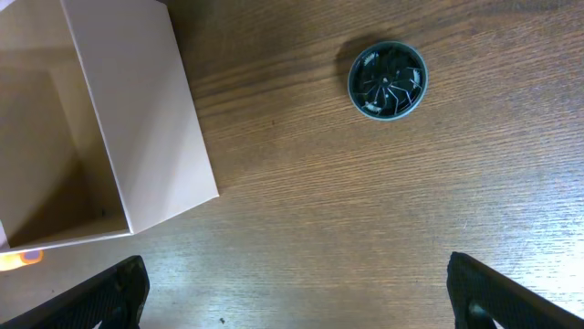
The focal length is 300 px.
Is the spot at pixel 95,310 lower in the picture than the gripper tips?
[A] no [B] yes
B
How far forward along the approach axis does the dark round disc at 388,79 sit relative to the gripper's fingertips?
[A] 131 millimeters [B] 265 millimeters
A
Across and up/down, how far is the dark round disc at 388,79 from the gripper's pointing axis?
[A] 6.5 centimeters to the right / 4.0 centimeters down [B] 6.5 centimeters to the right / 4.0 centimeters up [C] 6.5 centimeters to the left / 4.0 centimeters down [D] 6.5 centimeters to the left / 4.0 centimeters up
B
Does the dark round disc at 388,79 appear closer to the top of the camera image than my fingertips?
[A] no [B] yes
B
